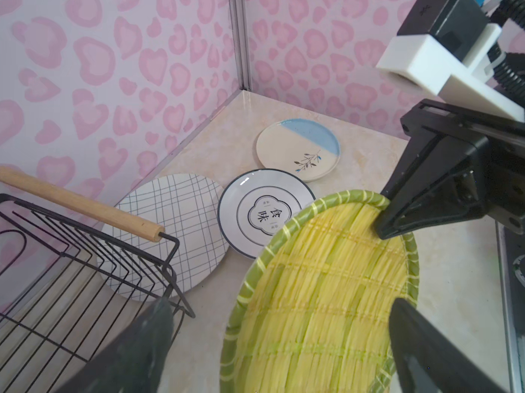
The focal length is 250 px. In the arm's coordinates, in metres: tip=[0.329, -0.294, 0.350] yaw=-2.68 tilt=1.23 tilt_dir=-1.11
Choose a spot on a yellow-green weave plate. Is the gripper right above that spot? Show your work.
Yellow-green weave plate: at (326, 280)
Spot straight below the gripper: (276, 360)
Offset right in the image ≈ 0.036 m
Offset up in the image ≈ 0.043 m
Image right, in the arm's axes = (cos(yaw), sin(yaw)) = (cos(-2.68), sin(-2.68)) = (-0.895, -0.445)
Image up, in the arm's axes = (-sin(yaw), cos(yaw)) = (0.445, -0.895)
Move = offset right × image right + offset up × image up = 0.036 × (-0.895, -0.445) + 0.043 × (0.445, -0.895) = (-0.013, -0.055) m
Goal = tip + move = (0.329, -0.294) + (-0.013, -0.055) = (0.316, -0.349) m
Distance to move = √((-0.013)² + (-0.055)²) = 0.057 m
Lined up (within 0.02 m)? 0.057 ≥ 0.02, so no
